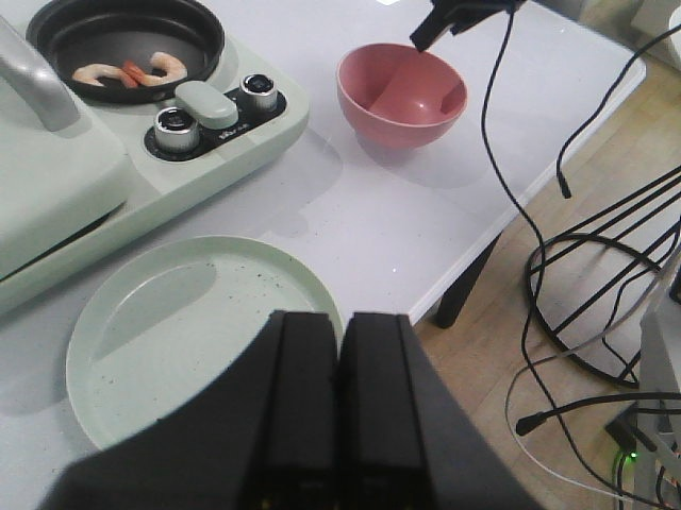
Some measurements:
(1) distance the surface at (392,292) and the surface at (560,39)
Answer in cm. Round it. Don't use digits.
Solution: fifty-three centimetres
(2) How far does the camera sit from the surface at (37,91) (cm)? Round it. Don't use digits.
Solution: thirty-two centimetres
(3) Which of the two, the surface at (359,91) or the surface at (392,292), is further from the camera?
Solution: the surface at (359,91)
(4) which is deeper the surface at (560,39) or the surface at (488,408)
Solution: the surface at (488,408)
